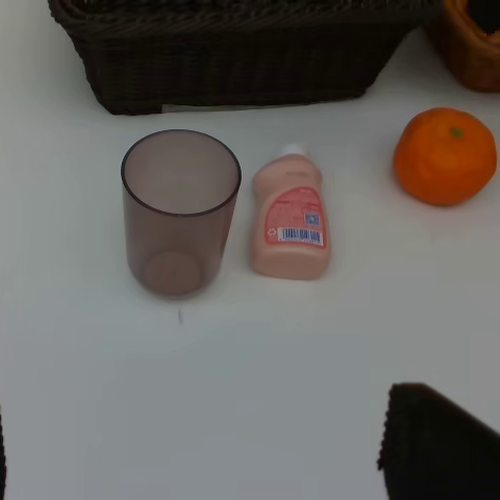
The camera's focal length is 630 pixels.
If a robot asked for the item further right, in the camera's view, chose wrongly, which did it take, the mauve cup or the pink bottle at (291, 249)?
A: the pink bottle B: the mauve cup
B
For someone standing behind the camera and facing the same way, is the pink bottle at (291, 249) to their right or left of the mauve cup?
A: right B: left
A
